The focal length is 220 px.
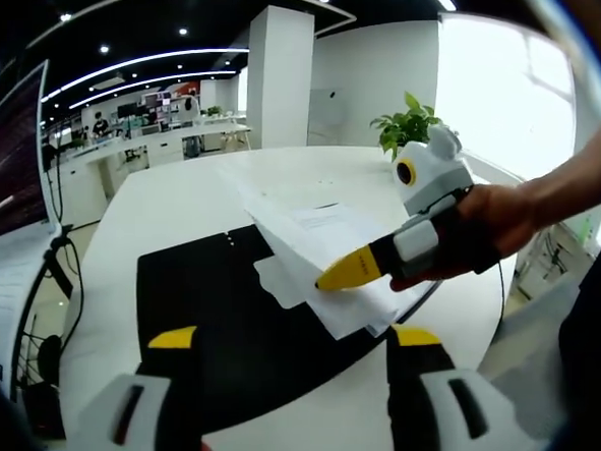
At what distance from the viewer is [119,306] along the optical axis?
21.8 cm

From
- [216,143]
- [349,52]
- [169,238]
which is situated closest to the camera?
[169,238]

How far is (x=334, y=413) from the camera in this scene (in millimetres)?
149

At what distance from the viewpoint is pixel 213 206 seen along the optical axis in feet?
1.645

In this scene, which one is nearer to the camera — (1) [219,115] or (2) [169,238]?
(2) [169,238]

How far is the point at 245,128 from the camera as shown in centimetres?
225.9

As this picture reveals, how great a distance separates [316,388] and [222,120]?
530.4 centimetres

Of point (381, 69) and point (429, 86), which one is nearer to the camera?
point (429, 86)

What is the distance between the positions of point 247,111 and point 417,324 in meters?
3.284

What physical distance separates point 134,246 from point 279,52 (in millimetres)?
2936

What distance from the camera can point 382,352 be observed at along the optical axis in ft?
0.694

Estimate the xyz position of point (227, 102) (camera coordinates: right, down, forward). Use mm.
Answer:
(-2536, -4360, 6348)

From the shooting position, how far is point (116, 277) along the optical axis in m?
0.263

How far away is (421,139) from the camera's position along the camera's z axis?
739 millimetres

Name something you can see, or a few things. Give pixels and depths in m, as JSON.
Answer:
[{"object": "folder", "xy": [221, 293], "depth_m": 0.275}, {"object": "potted plant", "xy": [409, 125], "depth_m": 0.778}, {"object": "raised page", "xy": [302, 233], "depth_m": 0.398}]

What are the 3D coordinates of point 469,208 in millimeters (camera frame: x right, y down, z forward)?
(146, -16, 143)

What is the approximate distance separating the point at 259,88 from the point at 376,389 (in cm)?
304.9

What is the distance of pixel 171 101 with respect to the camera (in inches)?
143.47
